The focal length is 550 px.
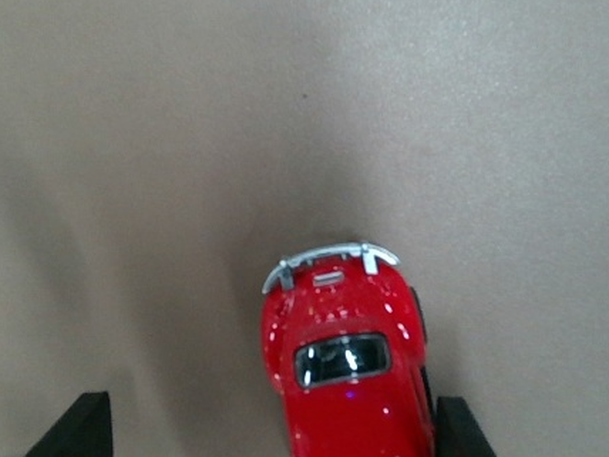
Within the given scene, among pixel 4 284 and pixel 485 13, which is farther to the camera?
pixel 4 284

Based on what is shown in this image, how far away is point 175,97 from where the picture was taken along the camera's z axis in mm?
153

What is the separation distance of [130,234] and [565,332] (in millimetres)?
130

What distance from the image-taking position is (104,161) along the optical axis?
15.8cm

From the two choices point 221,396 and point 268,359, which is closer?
point 268,359

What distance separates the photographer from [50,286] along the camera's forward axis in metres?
0.166

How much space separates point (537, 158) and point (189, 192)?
0.098m

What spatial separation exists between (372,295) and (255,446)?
66 mm

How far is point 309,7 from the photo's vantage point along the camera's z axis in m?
0.147

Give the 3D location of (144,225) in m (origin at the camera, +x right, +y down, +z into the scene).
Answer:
(-0.046, -0.001, 0.161)

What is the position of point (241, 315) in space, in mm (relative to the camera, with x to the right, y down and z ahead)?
(-19, 26, 164)

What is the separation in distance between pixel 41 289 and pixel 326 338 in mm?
89

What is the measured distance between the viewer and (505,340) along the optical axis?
16.1 cm

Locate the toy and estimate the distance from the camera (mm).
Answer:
(353,423), 136 mm

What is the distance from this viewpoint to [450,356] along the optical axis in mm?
163

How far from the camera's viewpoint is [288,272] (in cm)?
15.4

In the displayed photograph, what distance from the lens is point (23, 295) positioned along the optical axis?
0.546 ft
